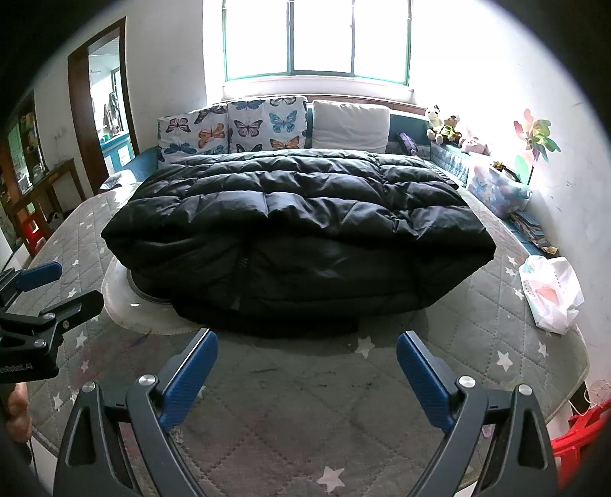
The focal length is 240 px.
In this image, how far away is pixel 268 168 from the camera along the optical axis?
0.843 feet

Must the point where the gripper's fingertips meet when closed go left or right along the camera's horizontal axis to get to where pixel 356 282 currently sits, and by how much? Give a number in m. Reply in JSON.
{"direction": "right", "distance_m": 0.039}

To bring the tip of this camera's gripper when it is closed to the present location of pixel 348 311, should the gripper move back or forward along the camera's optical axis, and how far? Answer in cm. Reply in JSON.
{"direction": "forward", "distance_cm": 5.5}

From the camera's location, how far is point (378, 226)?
0.623 feet

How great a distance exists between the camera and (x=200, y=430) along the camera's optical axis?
134mm

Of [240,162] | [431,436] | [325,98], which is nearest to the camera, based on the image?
[431,436]

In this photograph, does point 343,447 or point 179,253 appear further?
point 179,253

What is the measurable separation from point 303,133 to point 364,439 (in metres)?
1.776

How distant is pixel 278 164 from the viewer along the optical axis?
25.9 centimetres

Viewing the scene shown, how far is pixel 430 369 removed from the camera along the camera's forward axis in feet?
0.245

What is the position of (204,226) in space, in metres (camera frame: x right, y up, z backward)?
(-0.093, 0.035, -0.201)

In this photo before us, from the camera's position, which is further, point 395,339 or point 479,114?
point 479,114

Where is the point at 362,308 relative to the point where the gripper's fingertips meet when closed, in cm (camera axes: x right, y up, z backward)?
(4.4, 0.2, -5.3)

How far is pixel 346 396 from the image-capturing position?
159 millimetres

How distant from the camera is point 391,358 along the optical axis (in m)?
0.180

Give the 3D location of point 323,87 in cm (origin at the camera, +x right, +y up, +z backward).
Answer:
(18.3, 180.5, -189.6)

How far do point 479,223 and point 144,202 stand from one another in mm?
358

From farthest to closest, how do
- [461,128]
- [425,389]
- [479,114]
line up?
[461,128], [479,114], [425,389]

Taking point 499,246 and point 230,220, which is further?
point 499,246

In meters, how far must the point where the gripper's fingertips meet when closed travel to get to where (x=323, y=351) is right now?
0.072

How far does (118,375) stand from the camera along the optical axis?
0.512ft

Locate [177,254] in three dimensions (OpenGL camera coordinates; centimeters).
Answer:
(-11.8, 1.0, -19.5)

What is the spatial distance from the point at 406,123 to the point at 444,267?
1.925 metres

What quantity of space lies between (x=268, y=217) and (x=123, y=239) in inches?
7.07

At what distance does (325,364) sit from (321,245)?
97mm

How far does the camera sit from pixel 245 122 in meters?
1.458

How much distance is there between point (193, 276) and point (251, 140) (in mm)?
1647
